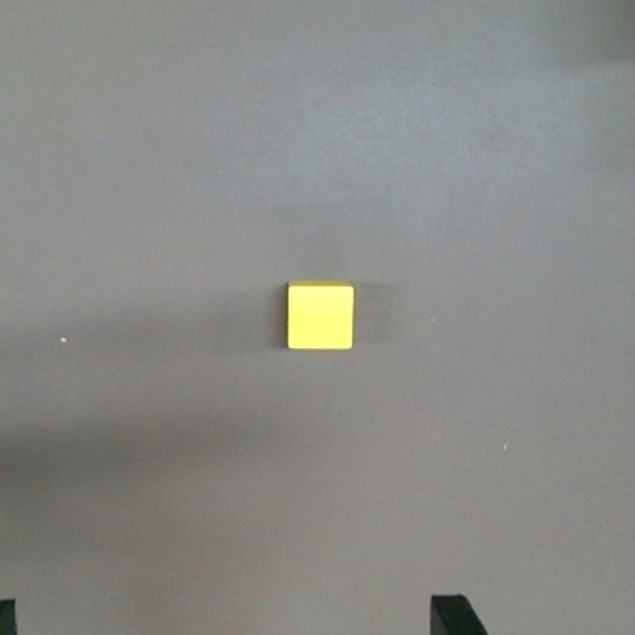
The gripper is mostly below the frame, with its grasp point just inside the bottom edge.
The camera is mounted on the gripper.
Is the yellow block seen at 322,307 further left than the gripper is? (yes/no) no
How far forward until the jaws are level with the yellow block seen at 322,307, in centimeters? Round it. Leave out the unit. 38
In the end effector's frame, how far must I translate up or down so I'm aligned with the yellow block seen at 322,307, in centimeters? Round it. 5 up
